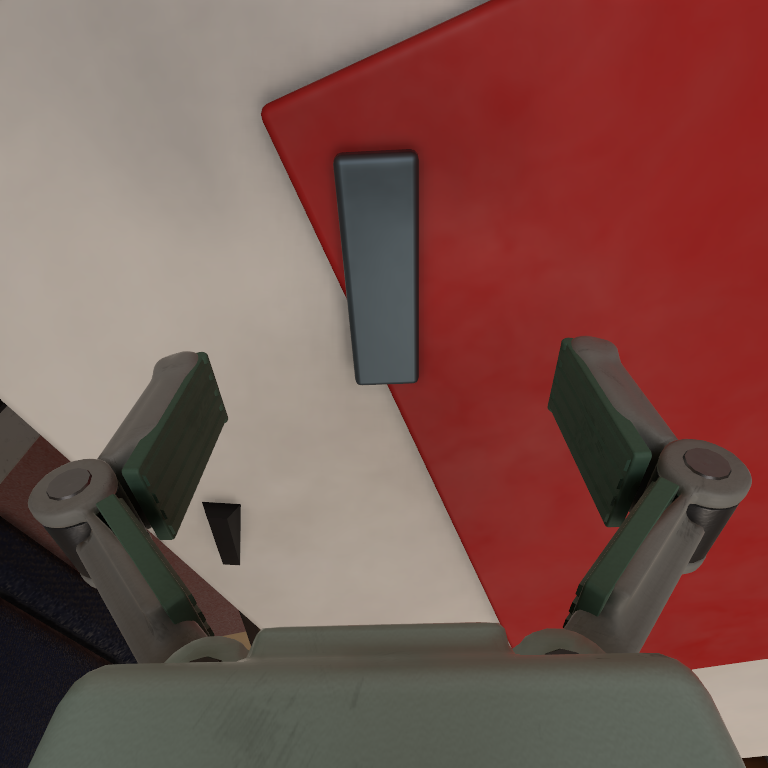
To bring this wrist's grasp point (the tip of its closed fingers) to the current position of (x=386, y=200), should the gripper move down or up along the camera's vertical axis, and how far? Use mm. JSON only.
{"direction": "up", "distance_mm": 64}

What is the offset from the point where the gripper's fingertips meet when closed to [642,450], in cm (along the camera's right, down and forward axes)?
(5.1, 1.5, -4.3)

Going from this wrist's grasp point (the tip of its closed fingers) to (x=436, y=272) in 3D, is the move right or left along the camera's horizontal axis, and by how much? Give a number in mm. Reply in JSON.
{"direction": "right", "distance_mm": 21}

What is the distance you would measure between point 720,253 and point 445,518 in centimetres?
20.4

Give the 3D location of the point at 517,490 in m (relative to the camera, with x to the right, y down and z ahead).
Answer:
(0.078, 0.062, 0.276)

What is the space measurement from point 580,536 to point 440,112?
26.1 centimetres

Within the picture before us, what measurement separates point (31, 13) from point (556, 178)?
0.588ft

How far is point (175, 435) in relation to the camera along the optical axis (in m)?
0.110

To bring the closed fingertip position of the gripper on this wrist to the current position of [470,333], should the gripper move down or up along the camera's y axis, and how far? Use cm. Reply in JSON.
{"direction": "up", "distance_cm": 2.1}

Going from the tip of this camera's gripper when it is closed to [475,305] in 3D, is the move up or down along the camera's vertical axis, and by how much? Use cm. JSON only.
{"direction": "up", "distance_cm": 3.2}

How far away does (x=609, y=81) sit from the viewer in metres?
0.153

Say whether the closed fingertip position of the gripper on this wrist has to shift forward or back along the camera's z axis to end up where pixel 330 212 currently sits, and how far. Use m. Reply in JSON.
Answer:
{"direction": "forward", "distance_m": 0.041}

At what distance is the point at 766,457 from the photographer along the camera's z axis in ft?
0.851

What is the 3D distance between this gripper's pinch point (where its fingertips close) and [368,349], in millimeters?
73

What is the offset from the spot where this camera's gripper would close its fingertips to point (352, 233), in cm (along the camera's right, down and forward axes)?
(-1.2, -5.5, 4.0)

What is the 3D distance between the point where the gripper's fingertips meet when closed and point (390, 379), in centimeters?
8.2

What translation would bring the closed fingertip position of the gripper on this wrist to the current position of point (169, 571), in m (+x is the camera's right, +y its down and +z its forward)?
(-0.035, 0.032, -0.059)

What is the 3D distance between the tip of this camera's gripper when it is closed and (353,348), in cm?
7.5

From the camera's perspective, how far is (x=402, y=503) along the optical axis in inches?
11.61

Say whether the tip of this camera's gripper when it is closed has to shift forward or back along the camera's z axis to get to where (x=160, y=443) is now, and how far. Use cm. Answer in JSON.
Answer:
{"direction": "back", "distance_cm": 3.2}
